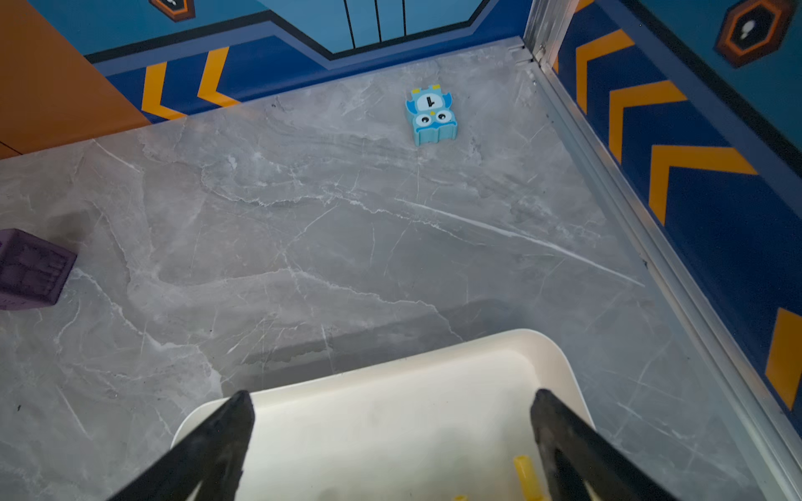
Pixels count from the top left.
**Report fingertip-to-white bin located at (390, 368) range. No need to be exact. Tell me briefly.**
About 12 cm from the white bin located at (390, 368).

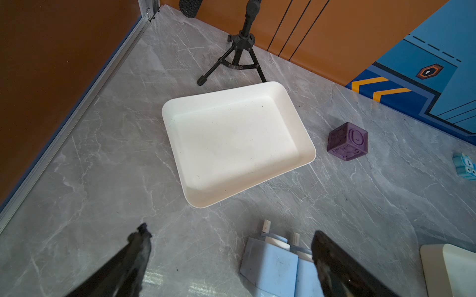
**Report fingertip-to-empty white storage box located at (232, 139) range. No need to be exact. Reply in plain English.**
About 26 cm from the empty white storage box located at (232, 139).

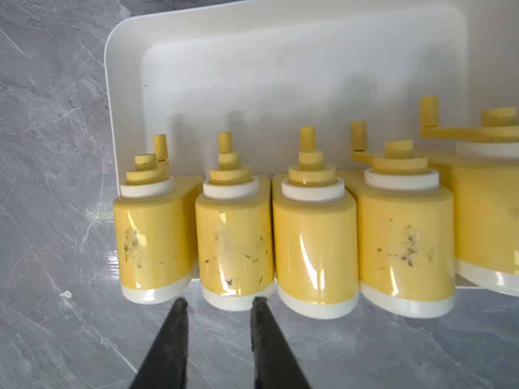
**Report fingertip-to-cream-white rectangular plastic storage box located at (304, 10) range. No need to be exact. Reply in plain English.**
About 19 cm from the cream-white rectangular plastic storage box located at (304, 10).

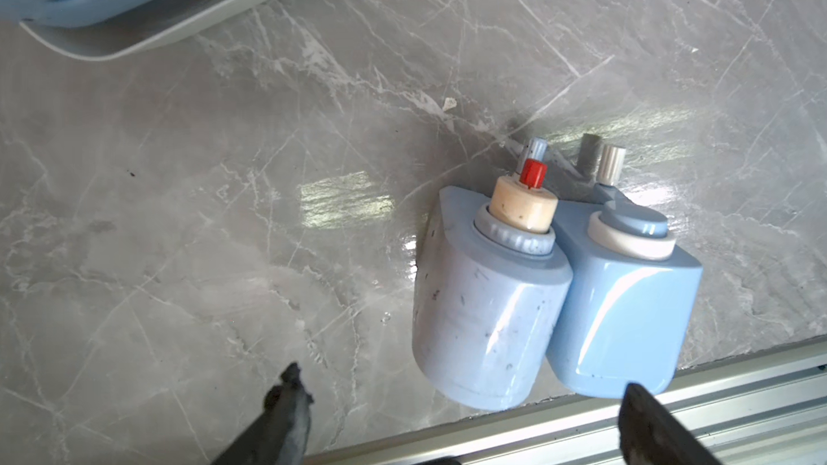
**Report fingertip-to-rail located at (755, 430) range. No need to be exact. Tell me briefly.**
About 32 cm from the rail located at (755, 430).

